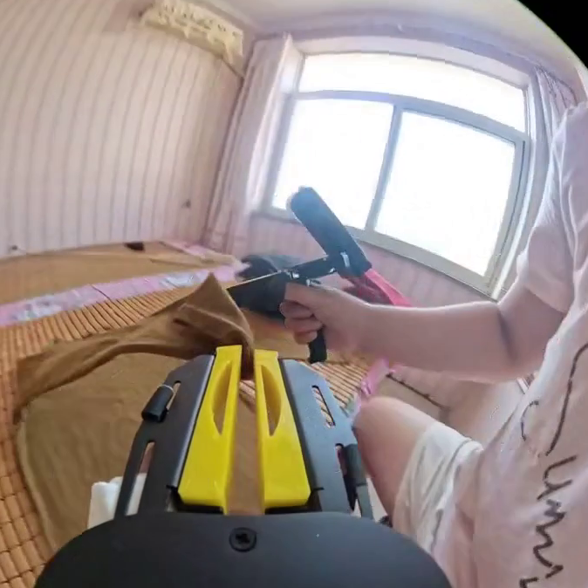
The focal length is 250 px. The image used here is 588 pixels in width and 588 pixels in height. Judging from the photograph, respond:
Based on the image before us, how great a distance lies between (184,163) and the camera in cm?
178.5

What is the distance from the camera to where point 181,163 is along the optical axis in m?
1.768

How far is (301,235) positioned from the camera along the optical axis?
1.916 m

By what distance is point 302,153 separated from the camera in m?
1.990

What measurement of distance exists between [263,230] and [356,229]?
0.759 meters

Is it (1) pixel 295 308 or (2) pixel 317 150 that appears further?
(2) pixel 317 150

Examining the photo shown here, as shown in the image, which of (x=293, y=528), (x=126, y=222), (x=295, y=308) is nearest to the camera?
(x=293, y=528)

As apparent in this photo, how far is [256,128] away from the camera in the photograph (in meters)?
1.807

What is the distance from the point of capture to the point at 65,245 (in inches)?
46.53

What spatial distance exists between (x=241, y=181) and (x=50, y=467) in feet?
7.024

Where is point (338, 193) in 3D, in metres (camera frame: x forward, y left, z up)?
(1.907, -0.366, 0.801)

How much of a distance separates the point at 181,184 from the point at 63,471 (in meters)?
2.123

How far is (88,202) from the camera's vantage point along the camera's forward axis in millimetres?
1249

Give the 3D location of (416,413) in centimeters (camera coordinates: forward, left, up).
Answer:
(44.9, -26.9, -23.6)

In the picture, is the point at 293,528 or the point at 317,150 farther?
the point at 317,150

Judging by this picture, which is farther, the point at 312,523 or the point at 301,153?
the point at 301,153

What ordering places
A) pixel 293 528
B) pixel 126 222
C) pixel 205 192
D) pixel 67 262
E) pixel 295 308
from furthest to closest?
pixel 205 192 > pixel 126 222 > pixel 67 262 > pixel 295 308 > pixel 293 528

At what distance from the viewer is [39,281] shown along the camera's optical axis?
67.5 cm

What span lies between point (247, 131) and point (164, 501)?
2.327 m

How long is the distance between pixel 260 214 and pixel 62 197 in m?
1.505

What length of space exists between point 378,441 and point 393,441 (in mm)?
42

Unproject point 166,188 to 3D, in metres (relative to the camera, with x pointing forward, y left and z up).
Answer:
(1.740, 0.970, 0.887)

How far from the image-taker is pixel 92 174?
3.953 feet
